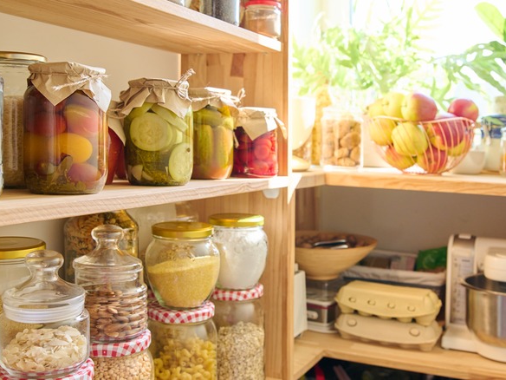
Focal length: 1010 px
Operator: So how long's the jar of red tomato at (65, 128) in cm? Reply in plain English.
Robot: It's about 18 centimeters long.
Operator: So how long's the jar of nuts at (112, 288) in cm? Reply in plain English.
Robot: It's about 18 centimeters long.
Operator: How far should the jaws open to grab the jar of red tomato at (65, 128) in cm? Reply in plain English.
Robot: About 11 centimeters.
